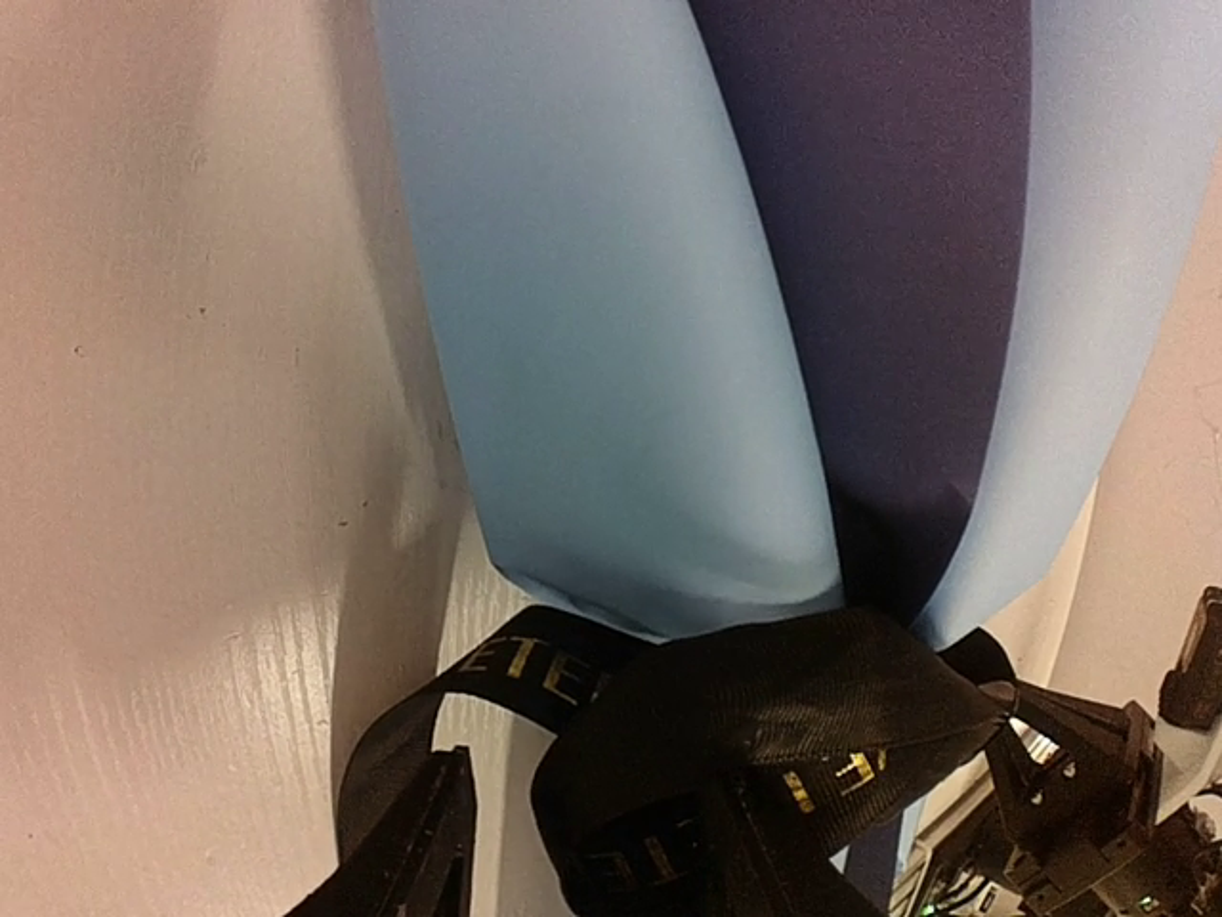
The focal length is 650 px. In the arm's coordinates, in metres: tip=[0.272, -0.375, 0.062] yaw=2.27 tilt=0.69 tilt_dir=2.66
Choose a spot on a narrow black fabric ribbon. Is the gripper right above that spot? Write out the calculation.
Narrow black fabric ribbon: at (715, 763)
Spot straight below the gripper: (596, 775)
Offset right in the image ≈ 0.005 m
Offset up in the image ≈ 0.012 m
Image right, in the arm's axes = (cos(yaw), sin(yaw)) = (cos(2.27), sin(2.27)) = (-0.644, 0.765)
Image up, in the arm's axes = (-sin(yaw), cos(yaw)) = (-0.765, -0.644)
Move = offset right * image right + offset up * image up = 0.005 * (-0.644, 0.765) + 0.012 * (-0.765, -0.644) = (-0.012, -0.004) m
Target = tip + move = (0.272, -0.375) + (-0.012, -0.004) = (0.260, -0.379) m
Length of the move = sqrt((-0.012)^2 + (-0.004)^2) = 0.013 m
Lined up (within 0.02 m)? 0.013 < 0.02, so yes
